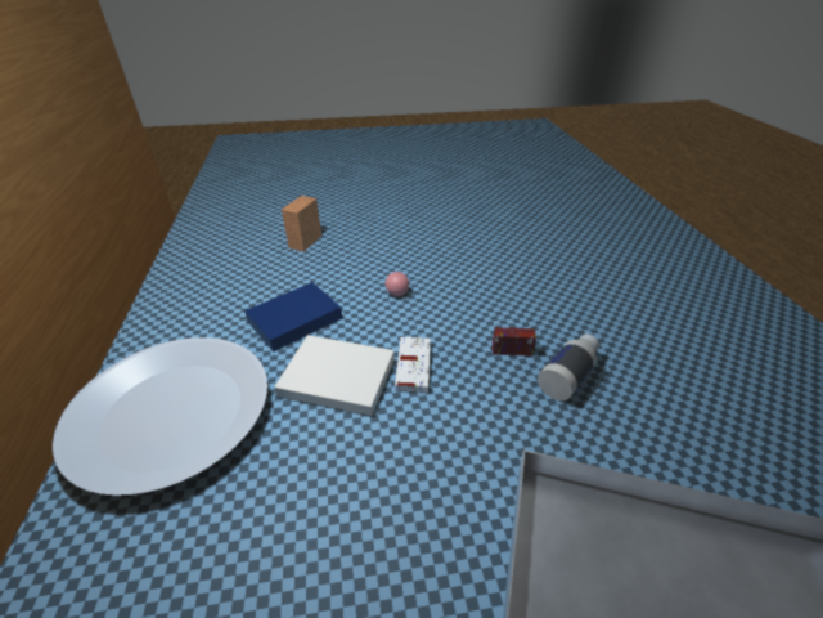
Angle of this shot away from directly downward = 51 deg
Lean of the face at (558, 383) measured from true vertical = 1 deg
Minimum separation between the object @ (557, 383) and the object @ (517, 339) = 3.5 centimeters
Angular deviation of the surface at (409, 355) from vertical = 90 deg
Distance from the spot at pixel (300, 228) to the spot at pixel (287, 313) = 23.6 centimeters
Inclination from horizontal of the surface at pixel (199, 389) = 0 deg
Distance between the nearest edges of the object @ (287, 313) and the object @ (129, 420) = 3.4 centimeters
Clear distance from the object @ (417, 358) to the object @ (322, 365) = 0.7 centimeters
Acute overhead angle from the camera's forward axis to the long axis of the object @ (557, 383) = 41 deg
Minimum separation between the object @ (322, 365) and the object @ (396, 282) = 14.2 centimeters
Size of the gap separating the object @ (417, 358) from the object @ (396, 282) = 11.1 centimeters
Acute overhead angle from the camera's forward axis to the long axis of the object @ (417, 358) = 4 deg
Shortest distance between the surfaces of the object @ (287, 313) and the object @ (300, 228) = 14.9 centimeters
